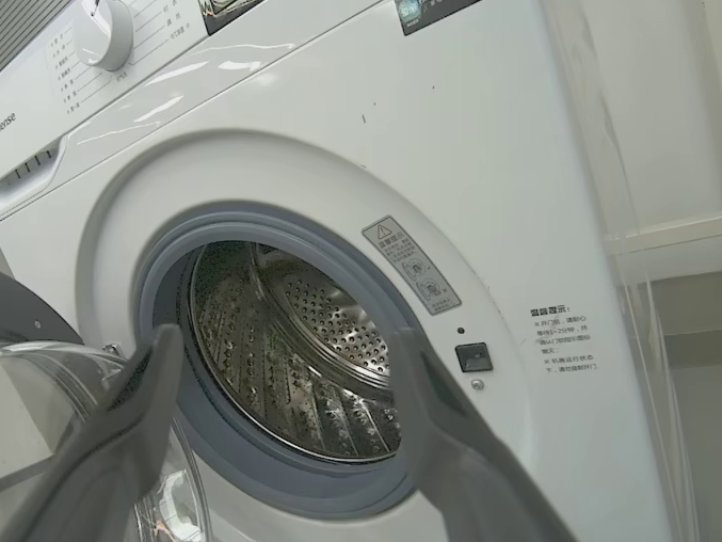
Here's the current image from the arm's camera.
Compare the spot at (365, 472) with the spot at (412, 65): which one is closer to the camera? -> The spot at (412, 65).
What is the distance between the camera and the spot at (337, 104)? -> 33.3 centimetres.
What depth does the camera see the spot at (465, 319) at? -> 37.7 centimetres.
